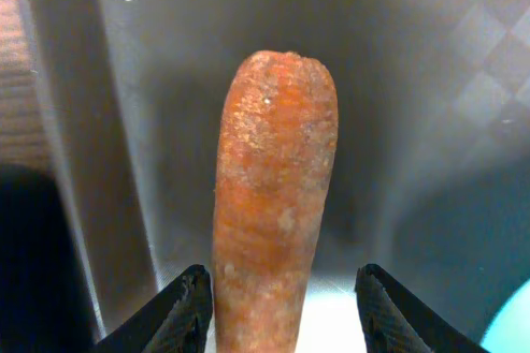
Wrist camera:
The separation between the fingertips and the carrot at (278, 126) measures 4.7cm.
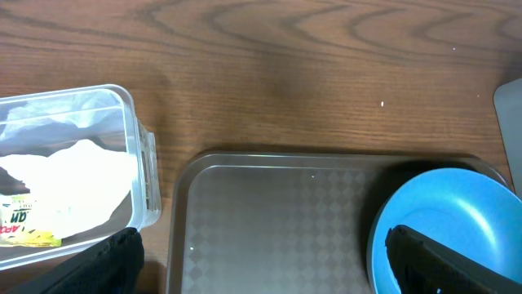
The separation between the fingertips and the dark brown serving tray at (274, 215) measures 21.7cm.
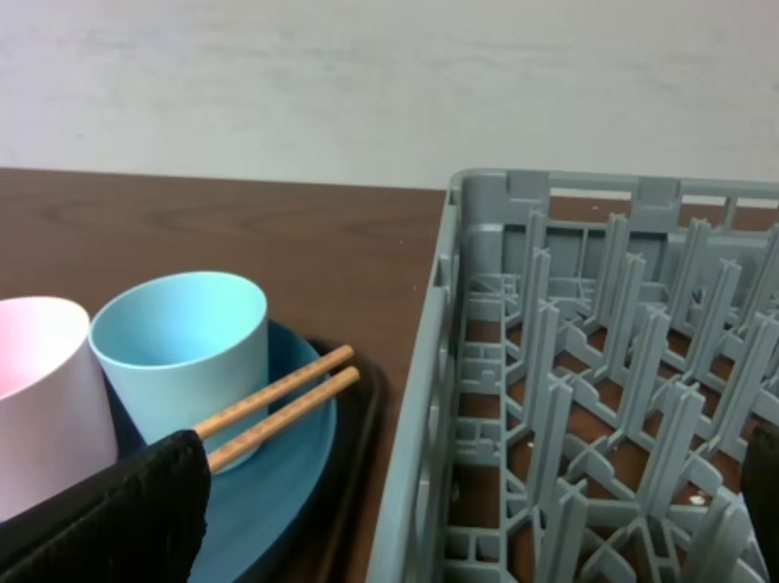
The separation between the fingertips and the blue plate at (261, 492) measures 21.9cm.
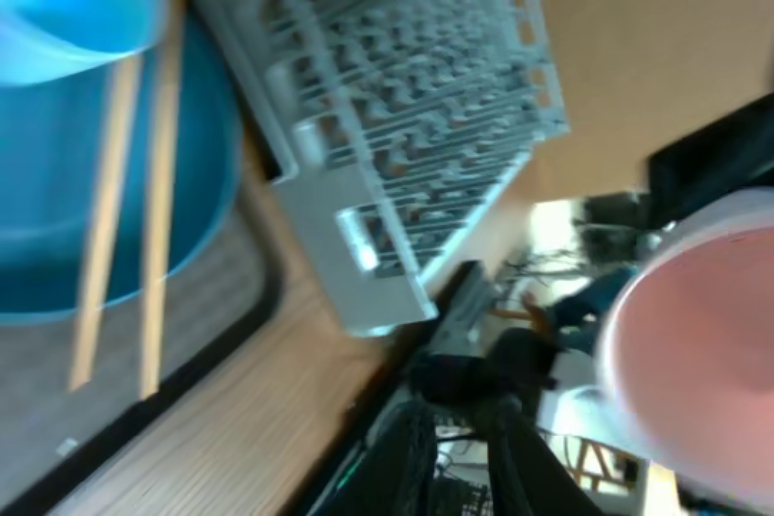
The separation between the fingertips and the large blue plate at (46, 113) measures 28.9cm.
